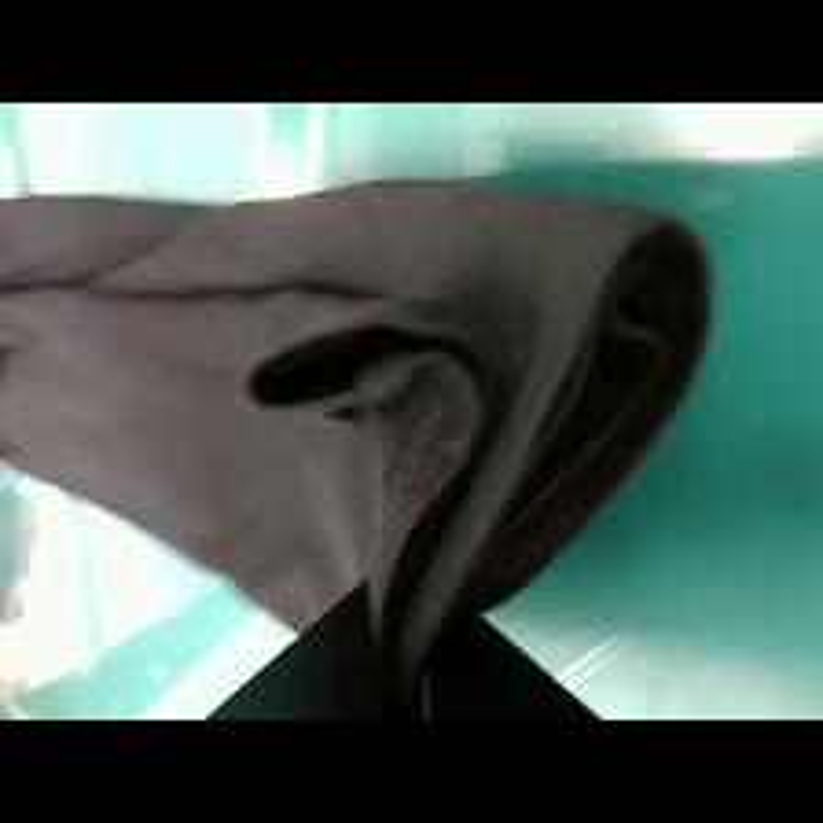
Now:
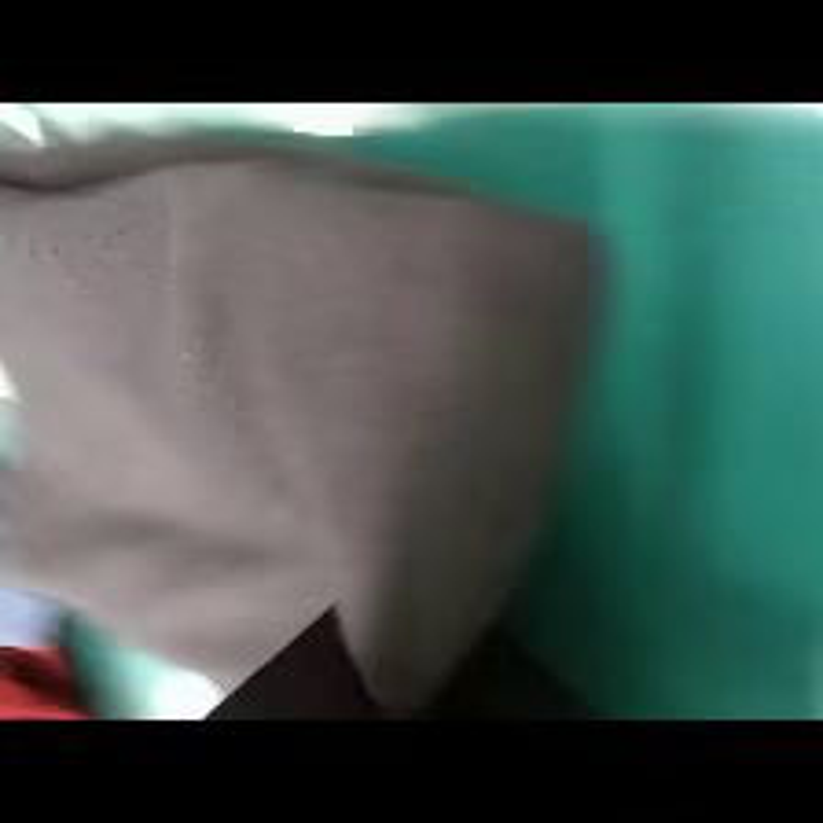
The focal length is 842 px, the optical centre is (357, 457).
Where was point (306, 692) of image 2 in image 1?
on the gripper
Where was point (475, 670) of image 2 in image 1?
on the gripper
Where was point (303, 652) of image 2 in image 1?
on the gripper
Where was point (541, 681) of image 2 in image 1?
on the gripper
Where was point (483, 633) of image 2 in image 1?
on the gripper
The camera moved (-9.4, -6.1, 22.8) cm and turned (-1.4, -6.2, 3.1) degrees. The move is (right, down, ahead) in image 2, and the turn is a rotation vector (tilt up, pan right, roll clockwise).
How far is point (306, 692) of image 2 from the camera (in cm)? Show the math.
Match in image 1: it moves with the camera, so can't triangulate
Estimated depth ≈ 11.3 cm
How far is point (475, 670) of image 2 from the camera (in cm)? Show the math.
Match in image 1: it moves with the camera, so can't triangulate
Estimated depth ≈ 11.8 cm
